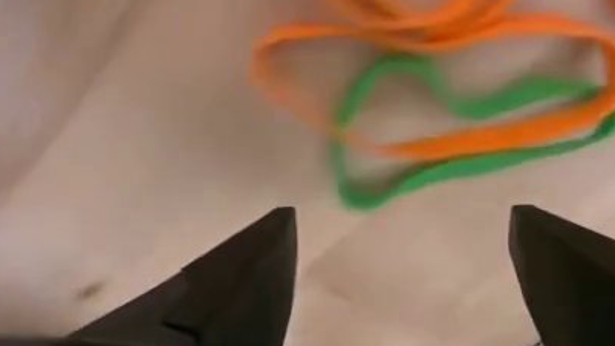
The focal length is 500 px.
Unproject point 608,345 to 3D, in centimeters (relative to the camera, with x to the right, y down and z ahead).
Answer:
(4.4, 2.5, 6.9)

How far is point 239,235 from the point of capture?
89 mm

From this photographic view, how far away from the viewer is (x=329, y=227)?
131mm

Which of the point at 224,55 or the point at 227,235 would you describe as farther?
the point at 227,235

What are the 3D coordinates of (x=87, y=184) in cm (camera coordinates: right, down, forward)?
(-5.0, 0.2, 11.9)

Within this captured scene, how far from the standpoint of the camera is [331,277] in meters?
0.143

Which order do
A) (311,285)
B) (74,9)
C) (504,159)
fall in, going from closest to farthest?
(74,9) < (504,159) < (311,285)

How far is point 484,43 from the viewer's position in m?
0.101

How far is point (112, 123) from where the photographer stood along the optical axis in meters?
0.110

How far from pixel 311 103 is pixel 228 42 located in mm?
22

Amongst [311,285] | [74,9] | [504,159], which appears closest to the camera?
[74,9]

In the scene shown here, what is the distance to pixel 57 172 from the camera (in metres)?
0.117

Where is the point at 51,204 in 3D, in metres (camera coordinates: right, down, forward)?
(-0.059, 0.007, 0.122)

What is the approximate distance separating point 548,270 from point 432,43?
4.8 centimetres

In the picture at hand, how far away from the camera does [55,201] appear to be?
12.1 cm

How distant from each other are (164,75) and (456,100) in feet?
0.207

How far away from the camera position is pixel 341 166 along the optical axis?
0.118 m

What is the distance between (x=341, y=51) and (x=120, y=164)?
2.22 inches

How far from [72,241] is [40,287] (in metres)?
0.020

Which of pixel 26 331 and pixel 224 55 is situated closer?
pixel 224 55

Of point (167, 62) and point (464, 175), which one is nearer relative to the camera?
point (167, 62)

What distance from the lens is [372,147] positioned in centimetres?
11.5
